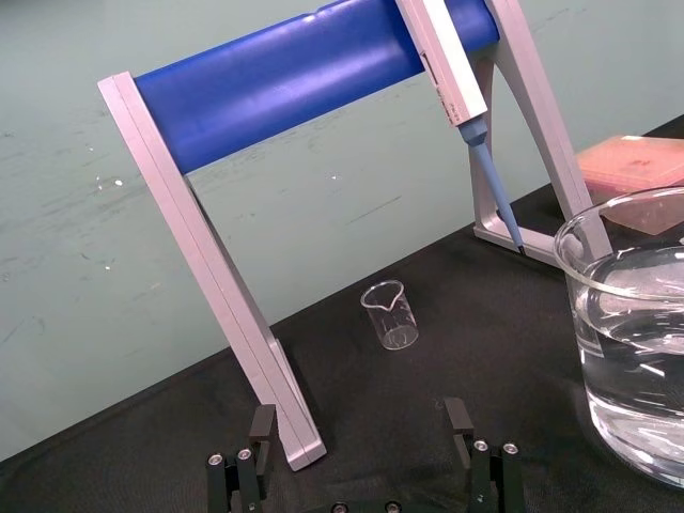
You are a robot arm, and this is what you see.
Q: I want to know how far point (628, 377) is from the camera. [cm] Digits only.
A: 18.6
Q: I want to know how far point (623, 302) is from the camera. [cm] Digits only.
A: 15.8
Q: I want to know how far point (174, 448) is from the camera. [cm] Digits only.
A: 35.1
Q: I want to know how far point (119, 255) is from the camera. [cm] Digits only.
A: 64.8
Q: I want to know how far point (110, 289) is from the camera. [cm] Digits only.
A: 66.8
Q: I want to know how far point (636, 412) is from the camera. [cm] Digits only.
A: 19.3
